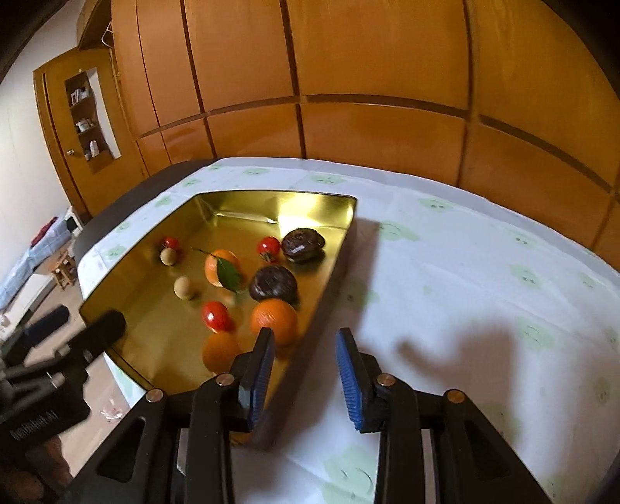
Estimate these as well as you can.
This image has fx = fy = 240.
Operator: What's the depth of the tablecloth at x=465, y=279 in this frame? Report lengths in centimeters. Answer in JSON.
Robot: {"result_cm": 23.3}
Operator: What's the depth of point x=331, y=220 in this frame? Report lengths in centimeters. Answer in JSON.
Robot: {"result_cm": 30.7}
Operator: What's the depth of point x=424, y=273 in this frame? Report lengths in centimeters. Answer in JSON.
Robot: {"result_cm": 24.5}
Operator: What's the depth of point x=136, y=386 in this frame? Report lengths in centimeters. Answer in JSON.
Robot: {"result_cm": 18.4}
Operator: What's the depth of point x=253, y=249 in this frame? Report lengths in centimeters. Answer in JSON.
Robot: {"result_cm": 30.7}
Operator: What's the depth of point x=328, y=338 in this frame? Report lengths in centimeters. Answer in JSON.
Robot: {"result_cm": 20.5}
